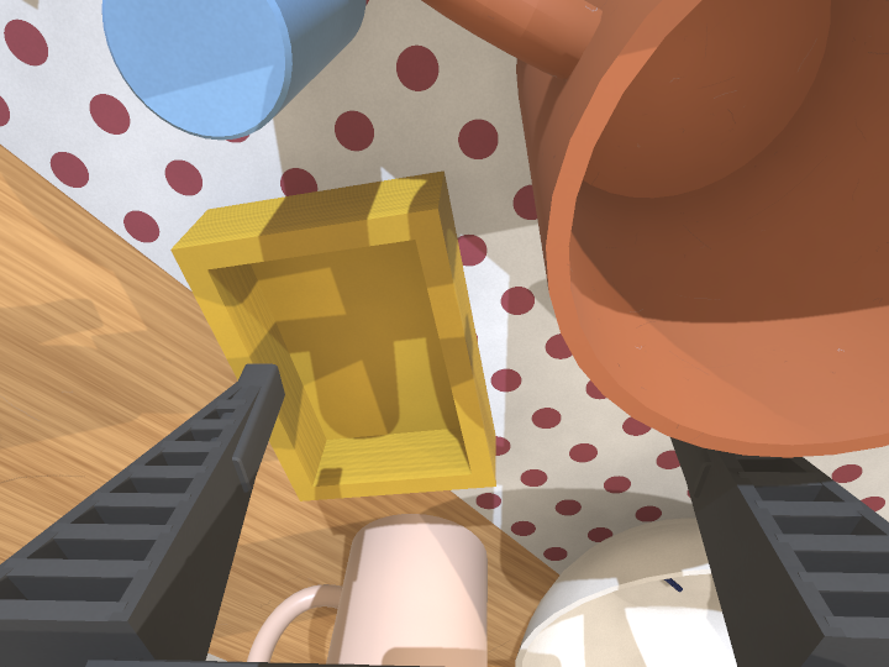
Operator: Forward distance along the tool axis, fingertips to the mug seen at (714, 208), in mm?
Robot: 38 mm
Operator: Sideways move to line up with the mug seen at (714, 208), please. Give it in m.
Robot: right 0.07 m
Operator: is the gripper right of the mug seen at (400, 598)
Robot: yes
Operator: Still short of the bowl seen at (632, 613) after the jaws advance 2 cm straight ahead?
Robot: yes
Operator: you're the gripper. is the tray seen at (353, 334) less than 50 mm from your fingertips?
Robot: no
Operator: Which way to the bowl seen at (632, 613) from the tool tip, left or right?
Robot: right
